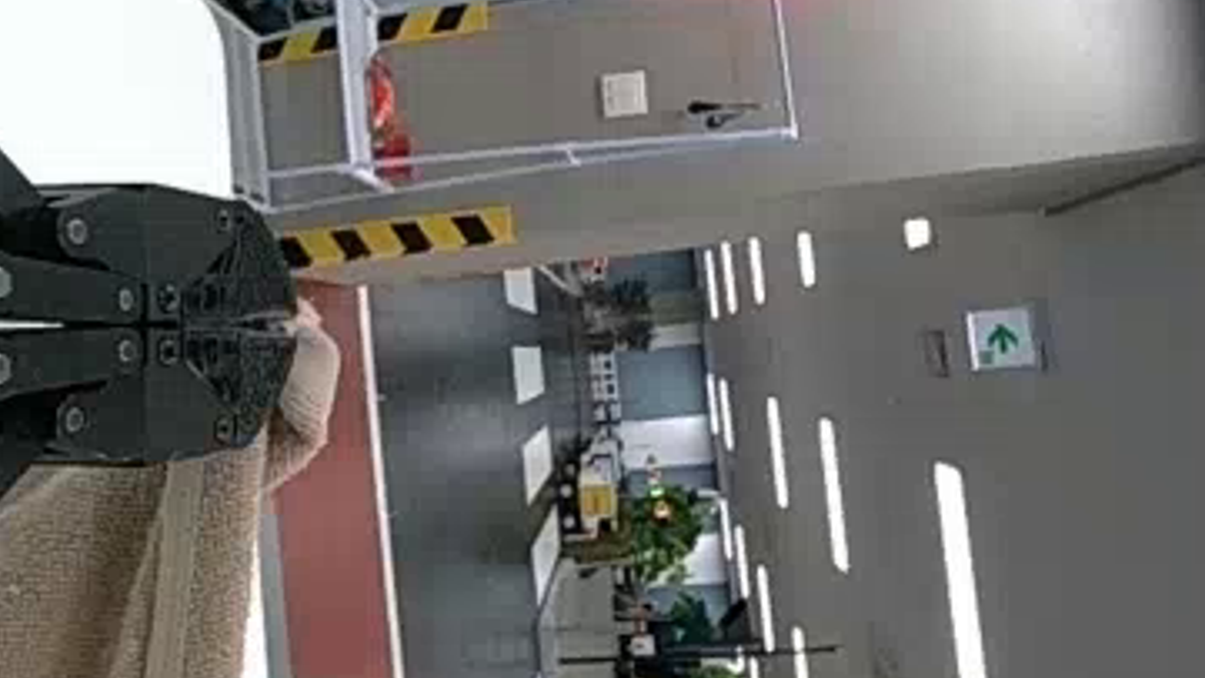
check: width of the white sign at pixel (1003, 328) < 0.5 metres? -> Yes.
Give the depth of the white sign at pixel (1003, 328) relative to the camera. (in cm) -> Around 274.7 centimetres.
